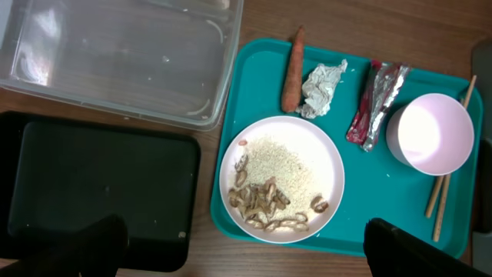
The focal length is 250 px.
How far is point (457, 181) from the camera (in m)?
0.413
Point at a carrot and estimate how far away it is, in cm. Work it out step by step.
Pixel: (290, 95)
Endpoints: (289, 111), (301, 25)
Apparent size = sqrt((301 - 289)^2 + (111 - 25)^2) = 87 px
Actual size: about 12.9 cm
Depth = focal length * actual size / apparent size = 250 * 12.9 / 87 = 37.1 cm
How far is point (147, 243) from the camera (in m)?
0.365
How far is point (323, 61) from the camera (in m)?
0.395
